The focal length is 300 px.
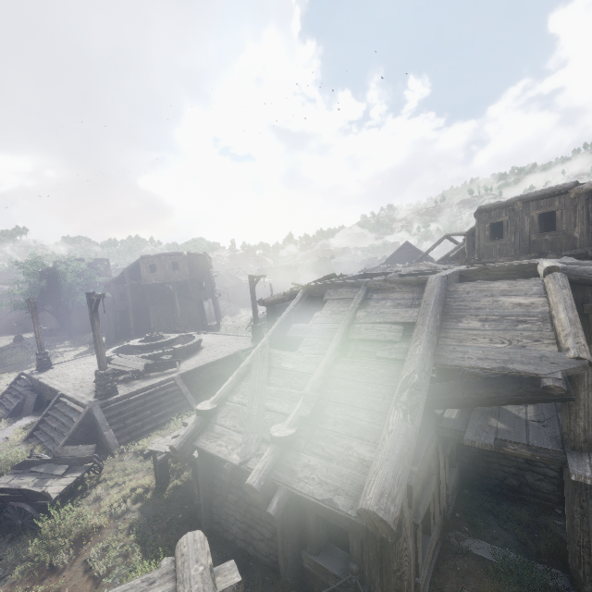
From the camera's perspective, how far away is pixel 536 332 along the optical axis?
5758 mm

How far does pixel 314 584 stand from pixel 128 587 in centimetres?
408

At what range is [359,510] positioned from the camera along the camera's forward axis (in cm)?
421

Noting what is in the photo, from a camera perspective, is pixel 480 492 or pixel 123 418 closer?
pixel 480 492

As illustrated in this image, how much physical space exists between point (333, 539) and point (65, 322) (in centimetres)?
5366

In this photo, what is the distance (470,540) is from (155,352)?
55.5ft

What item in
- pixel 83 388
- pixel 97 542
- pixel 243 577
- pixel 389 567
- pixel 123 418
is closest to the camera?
pixel 389 567

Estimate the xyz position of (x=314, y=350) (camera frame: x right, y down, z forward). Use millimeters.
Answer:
(511, 1458, 7977)

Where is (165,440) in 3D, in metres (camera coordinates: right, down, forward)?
(-4.25, 4.70, 9.61)

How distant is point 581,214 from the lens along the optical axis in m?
12.8

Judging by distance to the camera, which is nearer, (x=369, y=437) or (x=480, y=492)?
(x=369, y=437)

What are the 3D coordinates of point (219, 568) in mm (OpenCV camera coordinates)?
(-907, 3239, 3520)

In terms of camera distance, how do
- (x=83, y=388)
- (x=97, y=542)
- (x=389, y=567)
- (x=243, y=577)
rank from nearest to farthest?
(x=389, y=567) → (x=243, y=577) → (x=97, y=542) → (x=83, y=388)

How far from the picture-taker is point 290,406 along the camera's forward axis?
21.3 ft

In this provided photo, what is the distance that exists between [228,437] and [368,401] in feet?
10.4

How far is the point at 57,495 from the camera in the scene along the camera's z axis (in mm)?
8562

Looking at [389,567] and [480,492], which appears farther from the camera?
[480,492]

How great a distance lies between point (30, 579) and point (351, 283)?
35.7 ft

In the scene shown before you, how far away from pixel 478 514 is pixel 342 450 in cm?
469

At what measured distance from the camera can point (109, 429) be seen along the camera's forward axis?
1198 cm

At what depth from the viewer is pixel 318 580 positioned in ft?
19.1

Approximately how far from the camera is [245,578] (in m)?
6.31

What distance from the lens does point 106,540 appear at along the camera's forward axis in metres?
7.49
